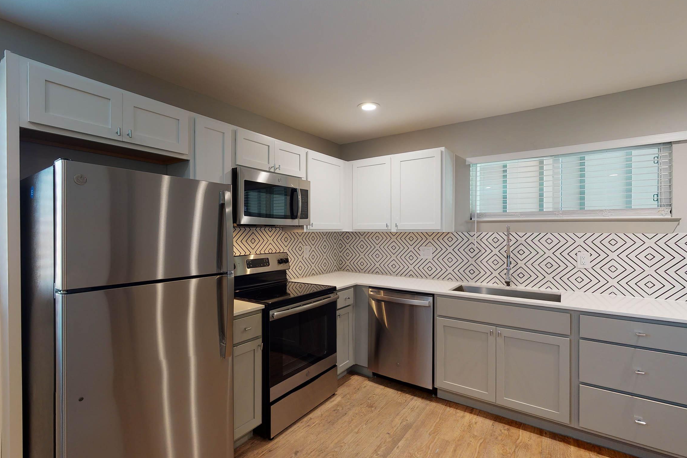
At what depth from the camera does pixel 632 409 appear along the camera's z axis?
204 cm

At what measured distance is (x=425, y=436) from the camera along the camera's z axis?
2305mm

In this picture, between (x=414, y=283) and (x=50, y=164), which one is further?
(x=414, y=283)

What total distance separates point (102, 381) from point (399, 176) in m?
2.71

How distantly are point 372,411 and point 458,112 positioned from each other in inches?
105

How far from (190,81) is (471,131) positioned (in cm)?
248

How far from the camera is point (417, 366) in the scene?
9.35 ft

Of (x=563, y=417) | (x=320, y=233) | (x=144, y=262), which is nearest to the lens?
(x=144, y=262)

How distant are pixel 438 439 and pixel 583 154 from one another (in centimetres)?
249

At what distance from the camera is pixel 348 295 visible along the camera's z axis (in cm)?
312

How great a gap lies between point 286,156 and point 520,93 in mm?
1939

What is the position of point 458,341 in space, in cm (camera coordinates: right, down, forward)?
(93, 91, 267)

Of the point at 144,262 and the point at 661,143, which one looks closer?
the point at 144,262

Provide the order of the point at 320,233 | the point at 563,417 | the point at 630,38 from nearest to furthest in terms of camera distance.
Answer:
the point at 630,38 → the point at 563,417 → the point at 320,233

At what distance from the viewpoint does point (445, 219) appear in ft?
10.0

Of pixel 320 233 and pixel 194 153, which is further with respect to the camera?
pixel 320 233

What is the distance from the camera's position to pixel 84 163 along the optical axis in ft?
4.28

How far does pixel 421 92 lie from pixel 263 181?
140 centimetres

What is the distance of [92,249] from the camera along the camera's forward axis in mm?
1353

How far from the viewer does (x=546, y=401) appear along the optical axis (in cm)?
231

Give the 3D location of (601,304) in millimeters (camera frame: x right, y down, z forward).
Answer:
(1778, 518, 2282)

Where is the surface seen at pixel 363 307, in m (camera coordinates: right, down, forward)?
(0.19, 0.76, 3.17)

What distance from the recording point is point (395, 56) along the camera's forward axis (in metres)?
2.03
